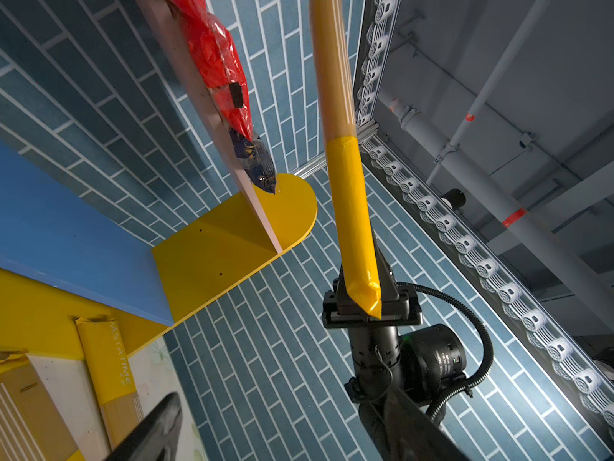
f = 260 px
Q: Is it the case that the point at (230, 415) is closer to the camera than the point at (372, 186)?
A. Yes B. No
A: A
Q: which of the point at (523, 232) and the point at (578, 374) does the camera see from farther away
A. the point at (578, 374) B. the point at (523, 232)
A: B
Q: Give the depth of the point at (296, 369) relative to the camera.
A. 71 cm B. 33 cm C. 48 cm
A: A
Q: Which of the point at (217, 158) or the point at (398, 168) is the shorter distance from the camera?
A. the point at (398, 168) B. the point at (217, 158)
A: B
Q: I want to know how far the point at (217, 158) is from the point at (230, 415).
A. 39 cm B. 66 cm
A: B
